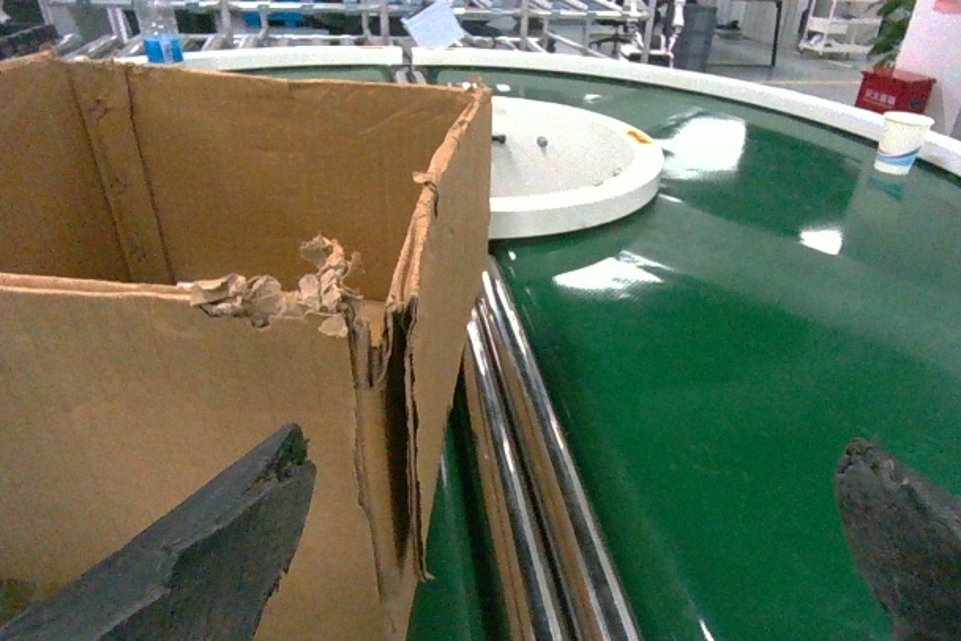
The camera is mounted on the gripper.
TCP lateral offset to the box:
0.098 meters left
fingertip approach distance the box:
0.076 meters
